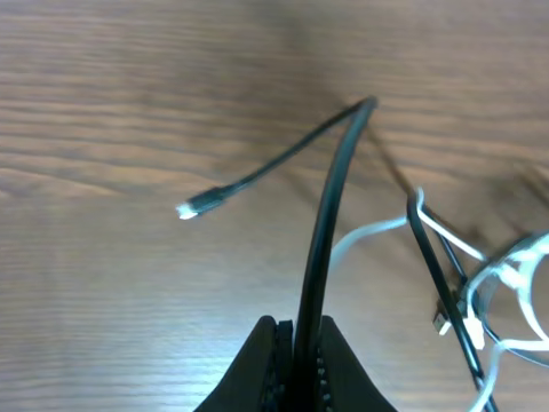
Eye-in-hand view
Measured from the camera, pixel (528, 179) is 30cm away.
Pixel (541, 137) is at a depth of 30cm.
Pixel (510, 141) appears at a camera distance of 30cm.
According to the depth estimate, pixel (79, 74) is 29cm from the camera.
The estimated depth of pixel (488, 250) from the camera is 29cm.
